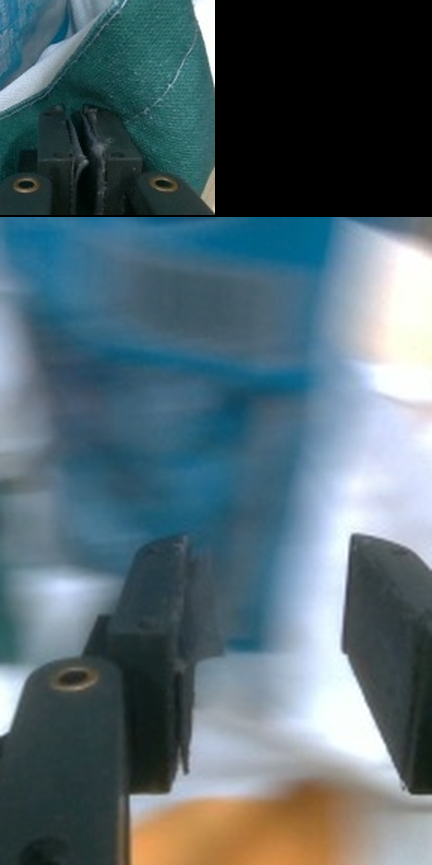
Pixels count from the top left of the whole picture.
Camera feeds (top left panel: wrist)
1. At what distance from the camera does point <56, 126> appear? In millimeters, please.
Approximately 89mm.
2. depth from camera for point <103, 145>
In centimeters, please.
The depth is 7.9cm.
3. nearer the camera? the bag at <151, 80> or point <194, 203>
That would be point <194, 203>.
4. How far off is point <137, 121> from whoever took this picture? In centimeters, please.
Depth: 9.1cm.
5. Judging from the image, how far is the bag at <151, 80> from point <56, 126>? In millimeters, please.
34mm or so.
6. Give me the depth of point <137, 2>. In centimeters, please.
The depth is 9.8cm.
